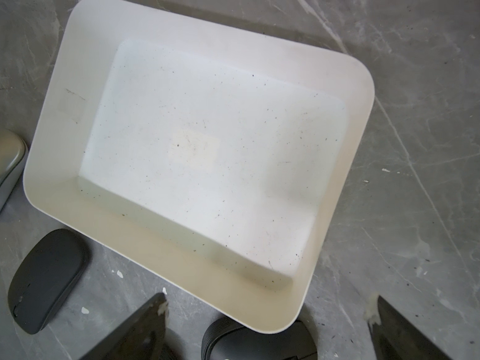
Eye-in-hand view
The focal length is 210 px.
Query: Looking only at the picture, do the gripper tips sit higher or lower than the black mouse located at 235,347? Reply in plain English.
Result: In the picture, the gripper tips appear higher than the black mouse located at 235,347.
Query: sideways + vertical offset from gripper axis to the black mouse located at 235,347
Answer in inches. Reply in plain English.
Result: To line the gripper up with the black mouse located at 235,347 in its own frame, it should move 0.8 in to the left and 3.6 in down.
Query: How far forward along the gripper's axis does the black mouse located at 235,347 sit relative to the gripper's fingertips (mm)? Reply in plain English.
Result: The remaining forward travel before the fingers are even with the black mouse located at 235,347 is 31 mm.
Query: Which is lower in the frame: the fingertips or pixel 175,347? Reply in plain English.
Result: In the frame, pixel 175,347 appears lower than the fingertips.
